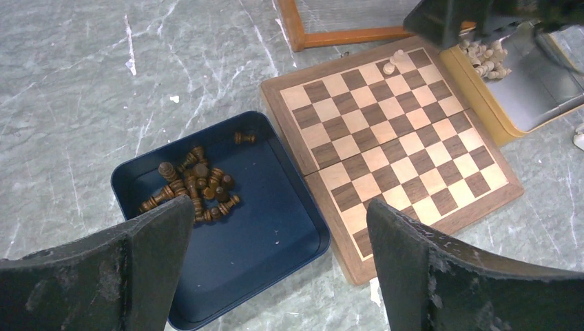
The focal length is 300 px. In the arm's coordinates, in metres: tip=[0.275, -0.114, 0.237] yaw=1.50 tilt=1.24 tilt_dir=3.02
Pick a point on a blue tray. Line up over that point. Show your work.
Blue tray: pixel (275, 234)
Spot straight below the gripper: (255, 245)
Offset right in the picture ≈ 0.025 m
Offset up in the picture ≈ 0.013 m
Picture right, in the arm's axes = (cos(yaw), sin(yaw)) = (cos(1.50), sin(1.50)) = (0.071, 0.997)
Picture up, in the arm's axes = (-sin(yaw), cos(yaw)) = (-0.997, 0.071)
Move = offset right * picture right + offset up * picture up = 0.025 * (0.071, 0.997) + 0.013 * (-0.997, 0.071) = (-0.011, 0.026) m
New position = tip + move = (0.275, -0.114) + (-0.011, 0.026) = (0.264, -0.088) m
Distance to move = sqrt((-0.011)^2 + 0.026^2) = 0.028 m
Lined up to begin with (within 0.02 m)? 0.028 >= 0.02, so no
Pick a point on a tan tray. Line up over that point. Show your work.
Tan tray: pixel (478, 96)
Spot straight below the gripper: (255, 245)
Offset right in the picture ≈ 0.314 m
Offset up in the picture ≈ 0.216 m
Picture right, in the arm's axes = (cos(yaw), sin(yaw)) = (cos(1.50), sin(1.50)) = (0.071, 0.997)
Picture up, in the arm's axes = (-sin(yaw), cos(yaw)) = (-0.997, 0.071)
Move = offset right * picture right + offset up * picture up = 0.314 * (0.071, 0.997) + 0.216 * (-0.997, 0.071) = (-0.193, 0.328) m
New position = tip + move = (0.275, -0.114) + (-0.193, 0.328) = (0.082, 0.214) m
Distance to move = sqrt((-0.193)^2 + 0.328^2) = 0.381 m
Lined up to begin with (within 0.02 m)? 0.381 >= 0.02, so no
